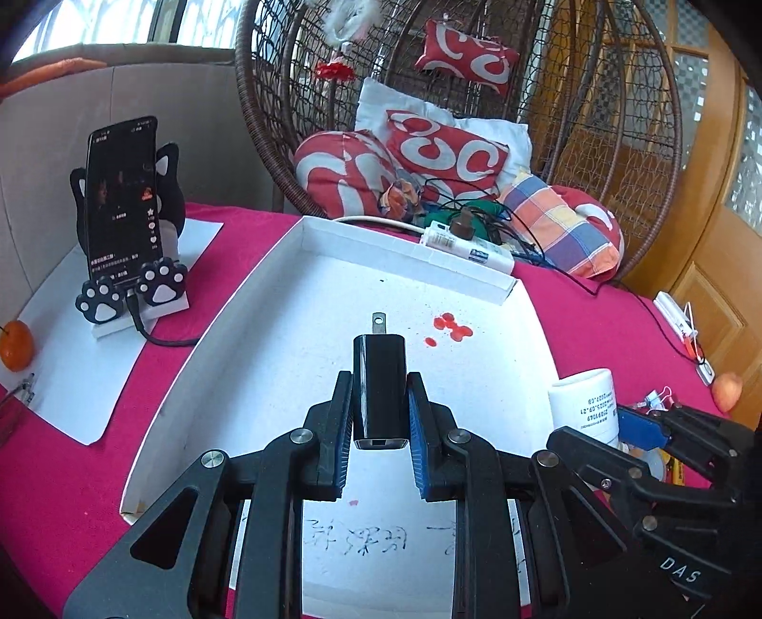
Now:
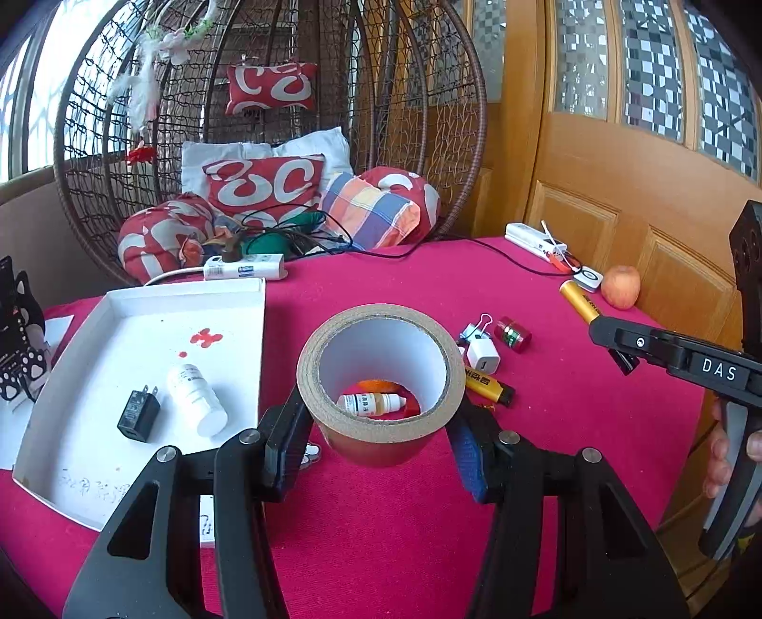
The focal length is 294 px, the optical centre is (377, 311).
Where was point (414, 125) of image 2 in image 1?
[602, 157]
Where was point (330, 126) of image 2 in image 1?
[515, 120]
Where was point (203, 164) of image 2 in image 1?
[386, 107]
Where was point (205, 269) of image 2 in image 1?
[428, 233]
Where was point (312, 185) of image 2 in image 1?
[493, 173]
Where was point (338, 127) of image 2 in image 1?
[520, 123]
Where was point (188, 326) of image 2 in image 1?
[424, 302]
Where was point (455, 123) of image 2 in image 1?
[645, 175]
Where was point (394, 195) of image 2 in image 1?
[593, 228]
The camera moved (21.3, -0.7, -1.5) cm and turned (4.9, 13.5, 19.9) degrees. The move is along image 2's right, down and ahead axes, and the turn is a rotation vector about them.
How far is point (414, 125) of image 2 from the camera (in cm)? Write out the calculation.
In image 1: (602, 157)
Lens distortion: too large to triangulate
Depth by eye ≈ 75.8 cm
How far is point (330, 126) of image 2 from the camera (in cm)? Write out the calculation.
In image 1: (515, 120)
Lens distortion: too large to triangulate
Depth by eye ≈ 90.2 cm
